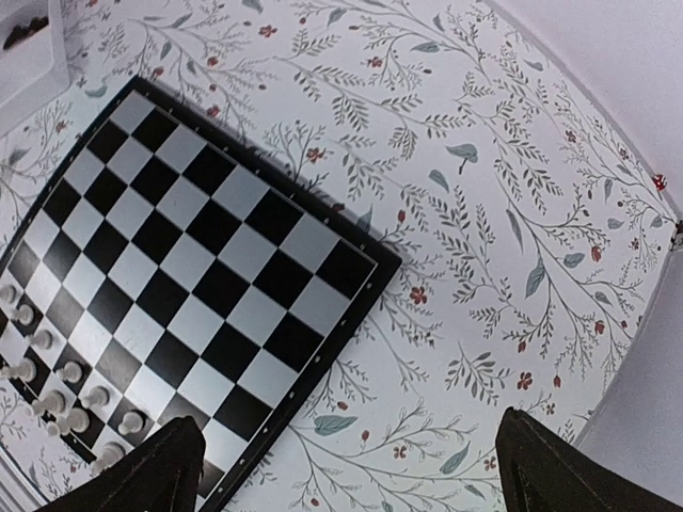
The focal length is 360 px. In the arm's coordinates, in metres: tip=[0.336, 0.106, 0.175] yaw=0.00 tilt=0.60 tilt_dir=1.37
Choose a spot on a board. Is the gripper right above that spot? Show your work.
Board: pixel (205, 288)
Going straight down, the gripper lands at: (317, 362)
Gap right in the picture ≈ -0.079 m
Gap up in the picture ≈ 0.052 m
Picture right, in the arm's axes = (cos(yaw), sin(yaw)) = (cos(0.00), sin(0.00)) = (1.000, 0.000)
Picture up, in the arm's axes = (-sin(yaw), cos(yaw)) = (0.000, 1.000)
Move = gap right × picture right + gap up × picture up = -0.079 × (1.000, 0.000) + 0.052 × (0.000, 1.000) = (-0.079, 0.052) m
New position = tip + move = (0.336, 0.106) + (-0.079, 0.052) = (0.257, 0.158) m
Distance to move = √((-0.079)² + 0.052²) = 0.095 m
Lined up (within 0.02 m)? 0.095 ≥ 0.02, so no
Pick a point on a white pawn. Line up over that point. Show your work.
White pawn: pixel (133, 421)
Going straight down, the gripper lands at: (317, 362)
Gap right in the picture ≈ -0.137 m
Gap up in the picture ≈ -0.047 m
Picture right, in the arm's axes = (cos(yaw), sin(yaw)) = (cos(0.00), sin(0.00)) = (1.000, 0.000)
Picture up, in the arm's axes = (-sin(yaw), cos(yaw)) = (0.000, 1.000)
Move = gap right × picture right + gap up × picture up = -0.137 × (1.000, 0.000) + (-0.047) × (0.000, 1.000) = (-0.137, -0.047) m
New position = tip + move = (0.336, 0.106) + (-0.137, -0.047) = (0.199, 0.059) m
Distance to move = √((-0.137)² + (-0.047)²) = 0.145 m
Lined up to begin with (within 0.02 m)? 0.145 ≥ 0.02, so no
